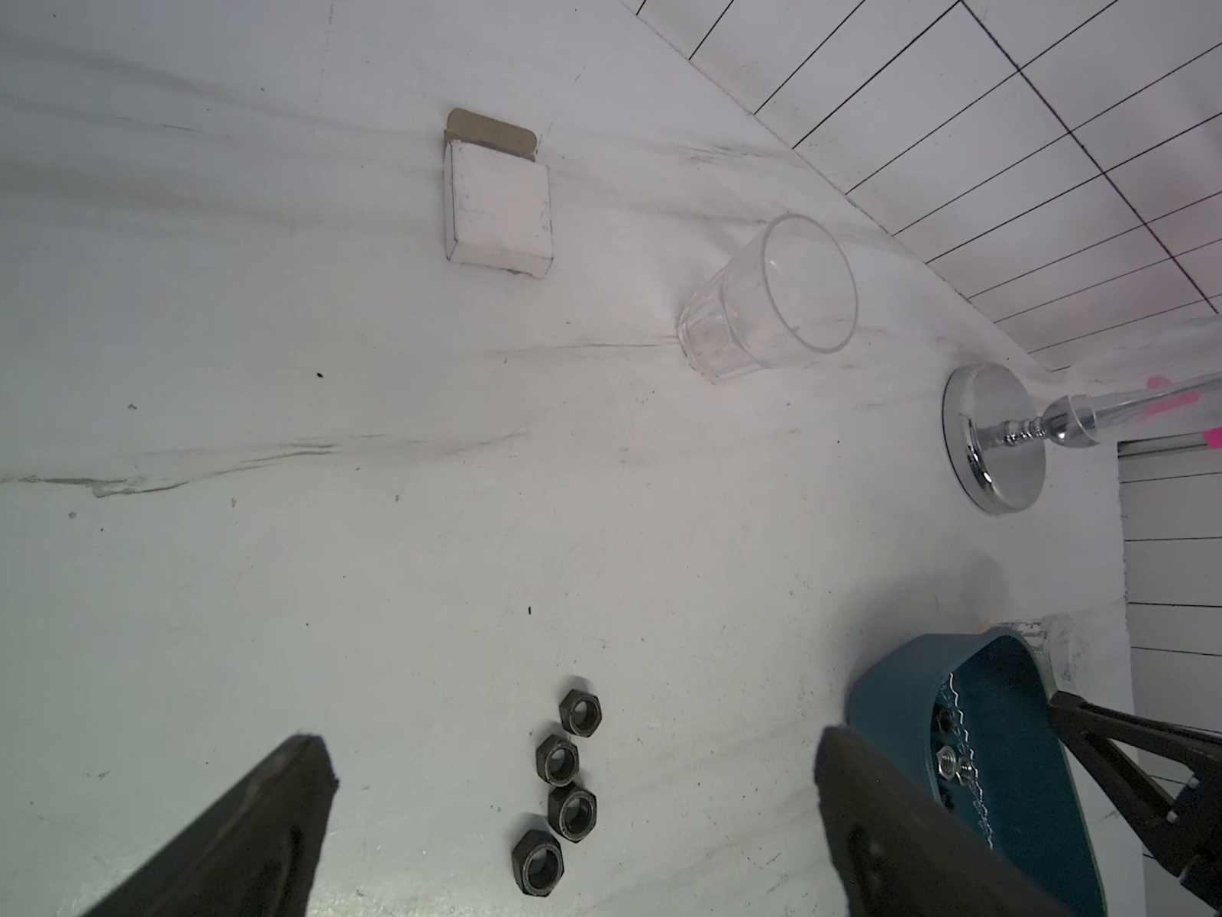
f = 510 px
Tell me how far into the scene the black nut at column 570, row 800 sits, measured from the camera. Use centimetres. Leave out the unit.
27.4
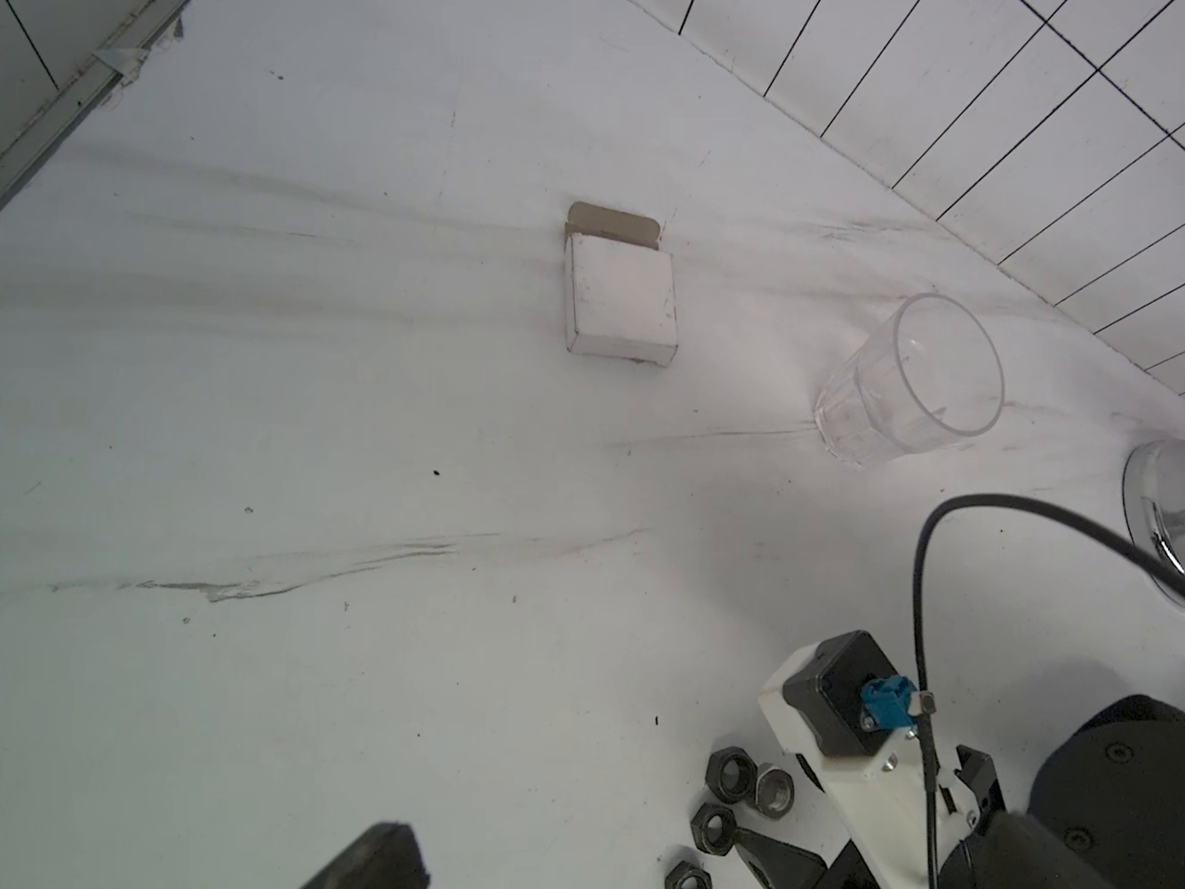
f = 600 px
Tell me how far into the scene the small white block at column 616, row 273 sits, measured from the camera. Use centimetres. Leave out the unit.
34.5
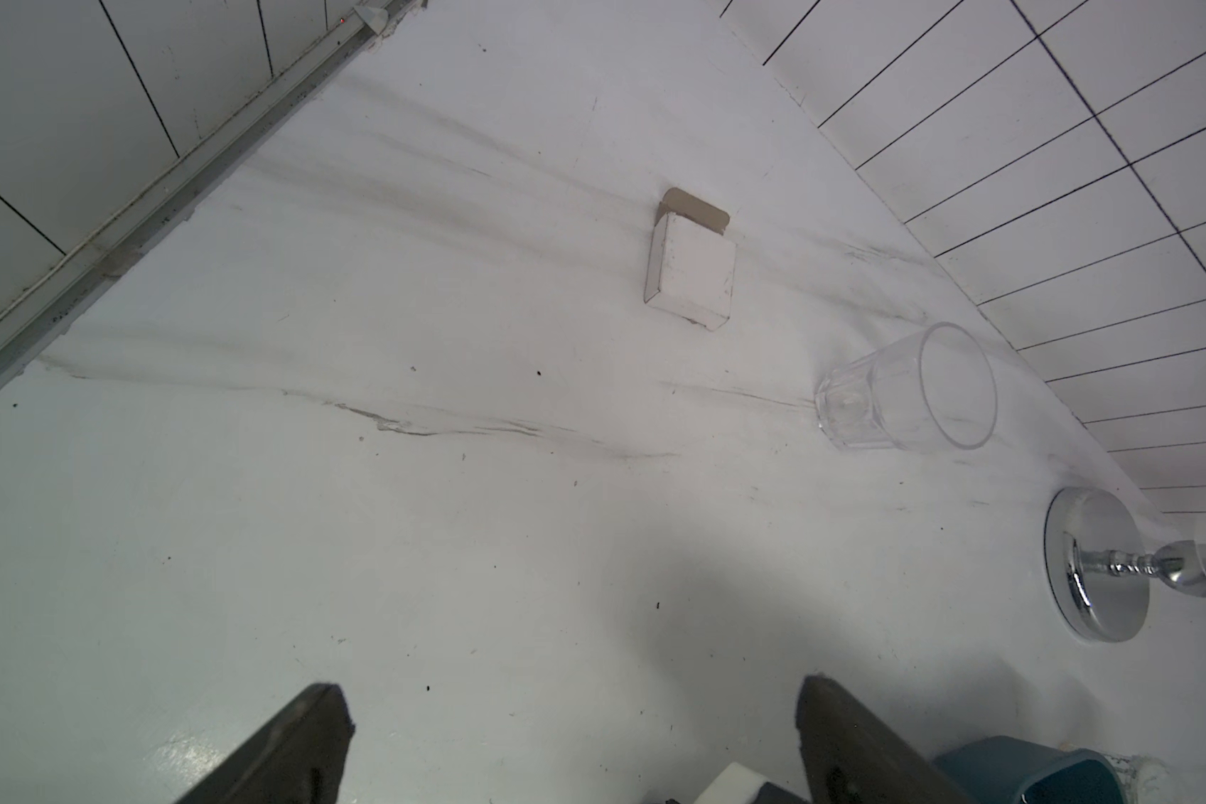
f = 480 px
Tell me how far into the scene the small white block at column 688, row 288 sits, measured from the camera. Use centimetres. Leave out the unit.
33.9
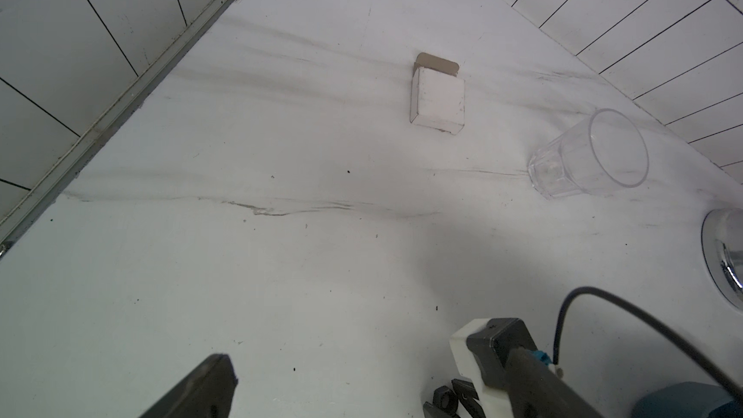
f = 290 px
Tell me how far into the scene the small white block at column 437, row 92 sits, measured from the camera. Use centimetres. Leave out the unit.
34.0
